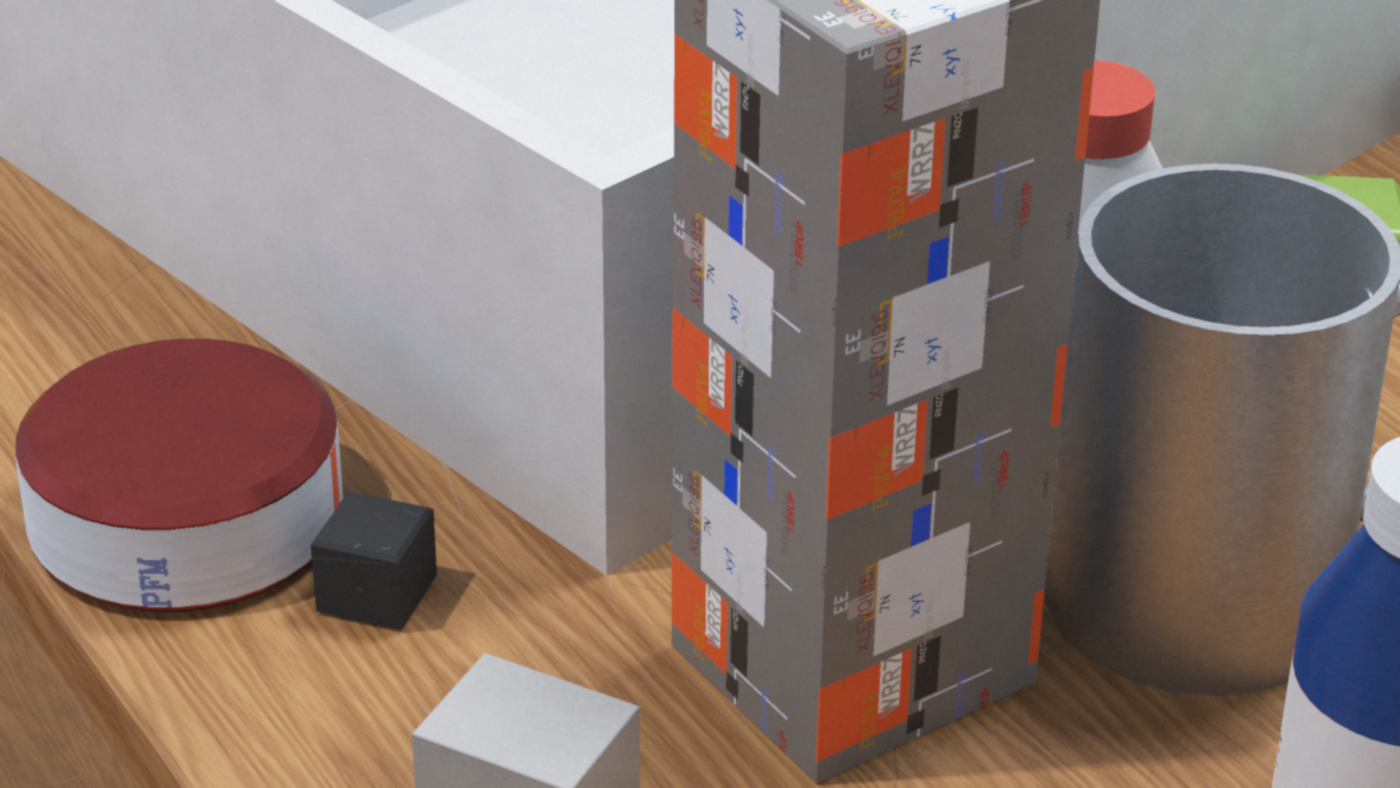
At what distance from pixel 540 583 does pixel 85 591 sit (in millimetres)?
119

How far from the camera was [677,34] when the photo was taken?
676mm

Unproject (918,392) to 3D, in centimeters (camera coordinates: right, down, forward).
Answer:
(5.0, 0.0, 68.6)

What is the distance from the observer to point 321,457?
0.79 meters

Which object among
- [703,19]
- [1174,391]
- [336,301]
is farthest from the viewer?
[336,301]

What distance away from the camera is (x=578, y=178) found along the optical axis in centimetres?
74.0

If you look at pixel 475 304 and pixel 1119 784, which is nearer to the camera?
pixel 1119 784

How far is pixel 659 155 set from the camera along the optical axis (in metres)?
0.75

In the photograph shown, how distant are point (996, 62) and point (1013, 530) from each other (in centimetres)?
13.5

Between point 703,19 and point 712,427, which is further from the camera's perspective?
point 712,427

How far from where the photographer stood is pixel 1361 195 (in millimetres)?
921

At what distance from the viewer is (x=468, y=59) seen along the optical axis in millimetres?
1031

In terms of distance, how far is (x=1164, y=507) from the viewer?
2.416 ft

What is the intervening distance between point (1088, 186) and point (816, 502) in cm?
14.8

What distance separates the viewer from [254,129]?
0.85 metres

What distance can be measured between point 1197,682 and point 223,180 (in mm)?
318

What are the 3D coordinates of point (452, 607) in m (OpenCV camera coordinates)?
(-0.065, 0.056, 0.792)
